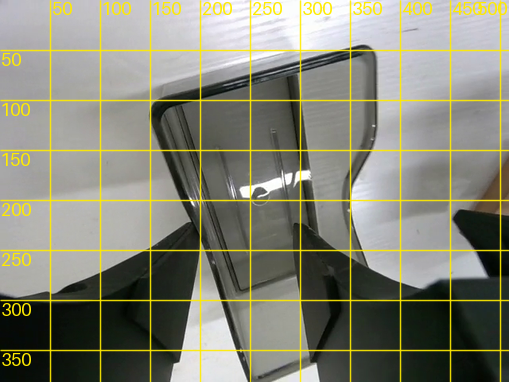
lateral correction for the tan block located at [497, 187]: Right
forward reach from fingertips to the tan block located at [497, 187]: 74mm
